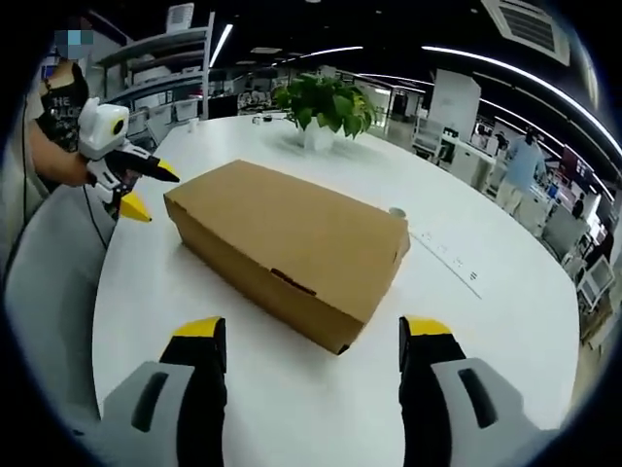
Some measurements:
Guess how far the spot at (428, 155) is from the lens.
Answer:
2.723 m.
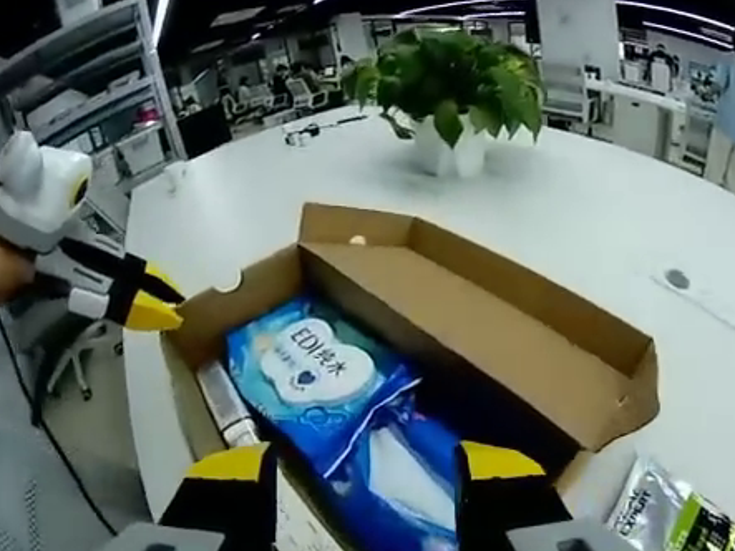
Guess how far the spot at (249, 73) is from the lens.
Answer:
5.233 m.
